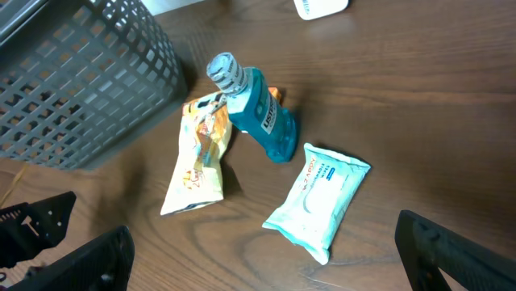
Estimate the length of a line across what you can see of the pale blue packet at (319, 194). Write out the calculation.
Actual span ≈ 11.8 cm
Edge pixels: (295, 243), (340, 154)
Span in the image = √((340 − 295)² + (243 − 154)²) = 100 px
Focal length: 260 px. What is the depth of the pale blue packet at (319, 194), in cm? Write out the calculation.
Distance = focal length × actual span / span in the image = 260 × 11.8 / 100 = 30.7 cm
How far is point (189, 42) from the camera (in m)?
0.648
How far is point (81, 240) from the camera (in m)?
0.504
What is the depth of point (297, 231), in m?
0.296
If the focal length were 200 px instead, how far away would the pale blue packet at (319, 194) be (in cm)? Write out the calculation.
Distance = focal length × actual span / span in the image = 200 × 11.8 / 100 = 23.6 cm
